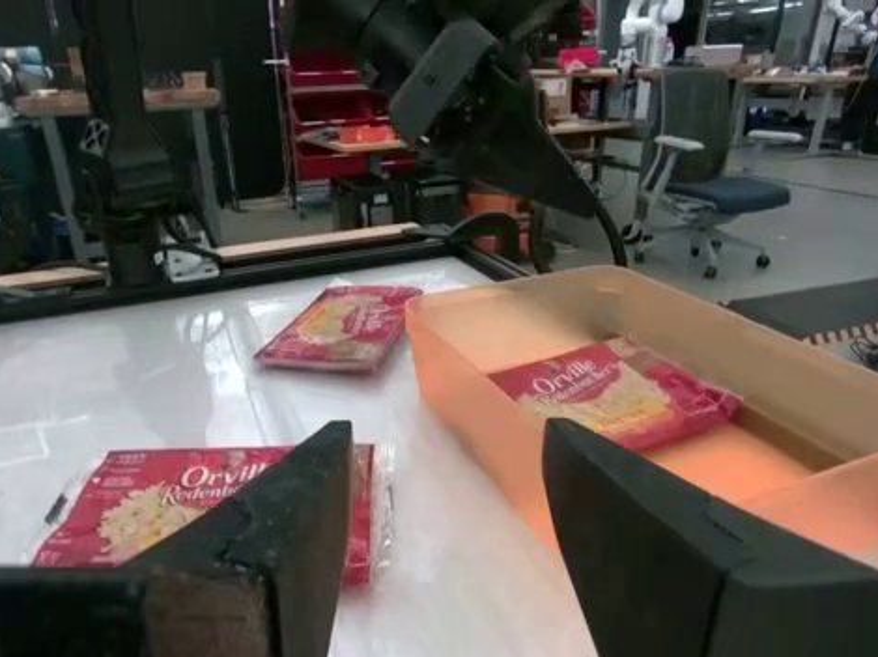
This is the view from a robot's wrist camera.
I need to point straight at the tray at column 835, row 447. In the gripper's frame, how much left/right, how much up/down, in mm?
right 232, then down 114
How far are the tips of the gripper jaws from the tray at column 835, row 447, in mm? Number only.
320
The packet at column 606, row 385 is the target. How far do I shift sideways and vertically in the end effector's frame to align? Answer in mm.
right 134, then down 115
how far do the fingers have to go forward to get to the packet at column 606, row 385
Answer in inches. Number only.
10.7
